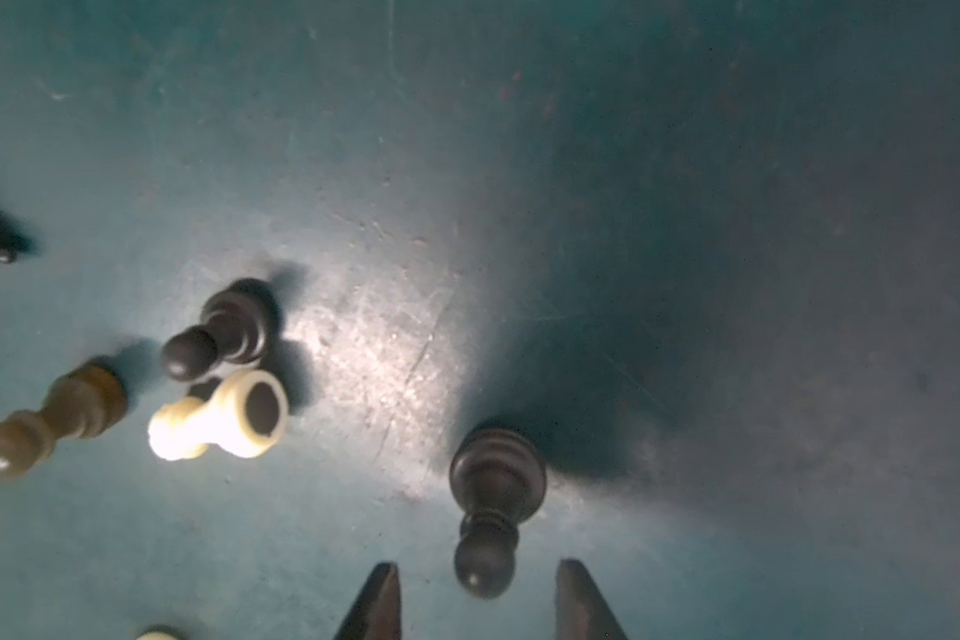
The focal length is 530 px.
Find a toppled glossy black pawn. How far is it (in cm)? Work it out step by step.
Pixel: (493, 488)
Edges: (458, 579), (517, 430)
Size in the image = sqrt((517 - 458)**2 + (579 - 430)**2) = 160 px
Real size ~ 3.3 cm
Depth = focal length * real size / size in the image = 530 * 3.3 / 160 = 10.9 cm
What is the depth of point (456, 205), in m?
0.11
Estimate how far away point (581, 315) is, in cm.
11.1
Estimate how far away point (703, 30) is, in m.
0.10
